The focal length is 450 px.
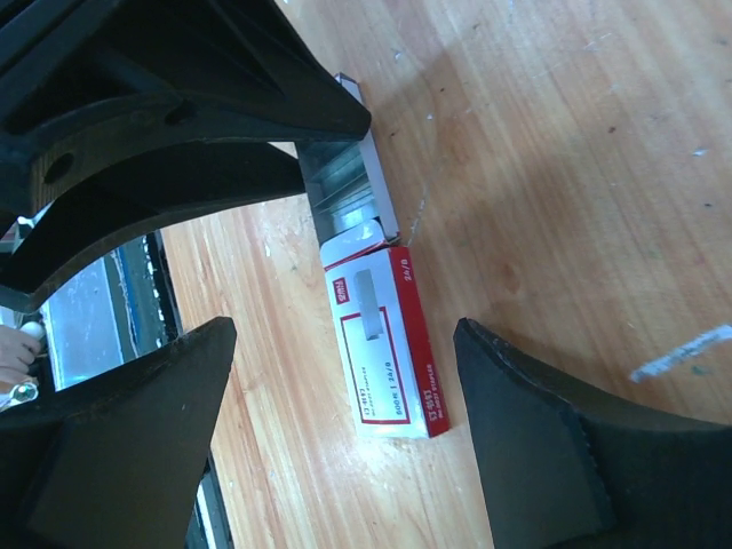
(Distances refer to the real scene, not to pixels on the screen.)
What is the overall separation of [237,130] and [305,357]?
123mm

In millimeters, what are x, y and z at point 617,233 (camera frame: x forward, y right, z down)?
(116, 67, -10)

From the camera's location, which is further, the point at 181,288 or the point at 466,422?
the point at 181,288

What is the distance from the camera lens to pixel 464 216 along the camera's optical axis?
0.149m

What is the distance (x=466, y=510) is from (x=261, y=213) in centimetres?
17.2

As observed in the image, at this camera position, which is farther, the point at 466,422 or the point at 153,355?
the point at 466,422

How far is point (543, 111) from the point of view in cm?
12.8

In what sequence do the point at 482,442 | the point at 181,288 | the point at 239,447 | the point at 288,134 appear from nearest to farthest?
1. the point at 482,442
2. the point at 288,134
3. the point at 239,447
4. the point at 181,288

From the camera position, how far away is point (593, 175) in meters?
0.119

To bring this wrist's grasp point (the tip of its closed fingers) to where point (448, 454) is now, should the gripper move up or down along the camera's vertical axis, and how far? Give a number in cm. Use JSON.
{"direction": "down", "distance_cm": 4.7}

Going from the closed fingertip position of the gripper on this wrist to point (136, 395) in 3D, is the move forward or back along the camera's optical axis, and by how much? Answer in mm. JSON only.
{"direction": "back", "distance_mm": 63}

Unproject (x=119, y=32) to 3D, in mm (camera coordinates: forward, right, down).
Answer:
(108, -60, -58)

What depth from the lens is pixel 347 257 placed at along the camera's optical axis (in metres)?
0.176

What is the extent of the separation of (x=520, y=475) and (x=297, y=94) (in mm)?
129

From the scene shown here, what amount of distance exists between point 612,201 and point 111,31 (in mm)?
131

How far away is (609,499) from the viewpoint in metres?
0.060

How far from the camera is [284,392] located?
0.781ft

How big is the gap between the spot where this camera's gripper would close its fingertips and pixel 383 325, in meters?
0.020

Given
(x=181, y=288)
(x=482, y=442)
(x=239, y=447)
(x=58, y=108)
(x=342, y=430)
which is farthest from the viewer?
(x=181, y=288)

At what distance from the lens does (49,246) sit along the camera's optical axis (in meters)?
0.130

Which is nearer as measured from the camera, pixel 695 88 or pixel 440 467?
pixel 695 88

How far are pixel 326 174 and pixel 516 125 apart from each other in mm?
82

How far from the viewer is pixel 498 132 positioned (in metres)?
0.139

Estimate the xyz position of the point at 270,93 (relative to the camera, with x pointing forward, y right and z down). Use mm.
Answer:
(141, -29, -57)

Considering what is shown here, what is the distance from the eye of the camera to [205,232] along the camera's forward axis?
0.967ft

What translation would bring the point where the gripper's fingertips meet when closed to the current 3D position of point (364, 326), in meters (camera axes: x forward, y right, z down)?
(0.021, 0.007, 0.001)

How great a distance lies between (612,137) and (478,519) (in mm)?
130
